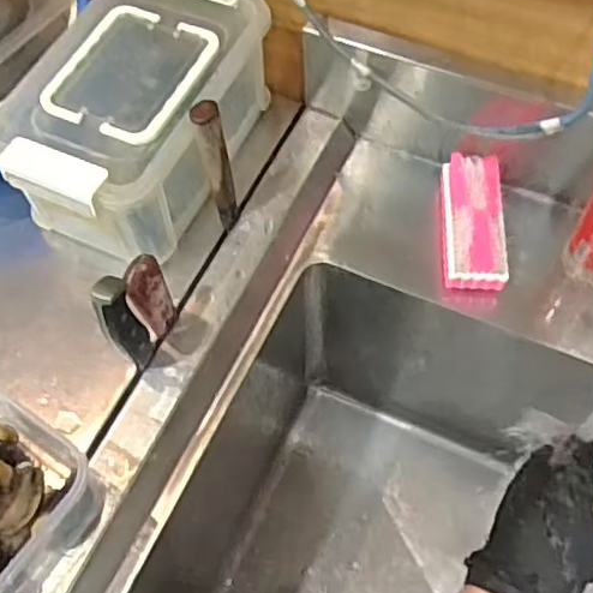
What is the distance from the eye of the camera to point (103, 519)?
557 millimetres

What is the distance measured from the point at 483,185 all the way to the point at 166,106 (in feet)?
0.963

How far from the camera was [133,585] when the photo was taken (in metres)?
0.561

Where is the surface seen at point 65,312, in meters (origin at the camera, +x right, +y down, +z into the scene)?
(-0.218, 0.015, 0.682)

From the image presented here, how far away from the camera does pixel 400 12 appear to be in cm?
63.3

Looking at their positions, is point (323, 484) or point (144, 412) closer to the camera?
point (144, 412)

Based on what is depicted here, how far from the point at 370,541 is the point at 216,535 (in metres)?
0.180

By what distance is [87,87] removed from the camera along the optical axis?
616mm

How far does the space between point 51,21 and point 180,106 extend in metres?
0.197

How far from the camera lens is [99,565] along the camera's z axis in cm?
55.5

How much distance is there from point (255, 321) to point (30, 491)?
234 millimetres

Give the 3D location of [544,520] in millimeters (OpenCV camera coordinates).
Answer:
(132, 119, 397)

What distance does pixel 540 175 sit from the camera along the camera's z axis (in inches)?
27.96

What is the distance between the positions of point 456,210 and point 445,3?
6.95 inches

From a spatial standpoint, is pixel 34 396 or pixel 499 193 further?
pixel 499 193

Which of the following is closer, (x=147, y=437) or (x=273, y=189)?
(x=147, y=437)

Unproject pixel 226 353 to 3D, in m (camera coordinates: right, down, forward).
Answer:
(-0.061, 0.050, 0.636)

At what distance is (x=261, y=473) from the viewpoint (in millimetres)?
859

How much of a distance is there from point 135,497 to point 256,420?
251 mm

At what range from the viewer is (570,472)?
41.5 centimetres

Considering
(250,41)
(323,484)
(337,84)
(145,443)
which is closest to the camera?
(145,443)

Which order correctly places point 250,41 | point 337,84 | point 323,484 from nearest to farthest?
1. point 250,41
2. point 337,84
3. point 323,484

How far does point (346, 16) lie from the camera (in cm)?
65.1
